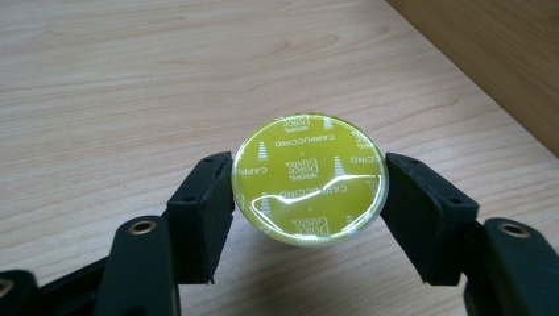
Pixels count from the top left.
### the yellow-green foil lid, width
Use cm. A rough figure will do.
about 5 cm

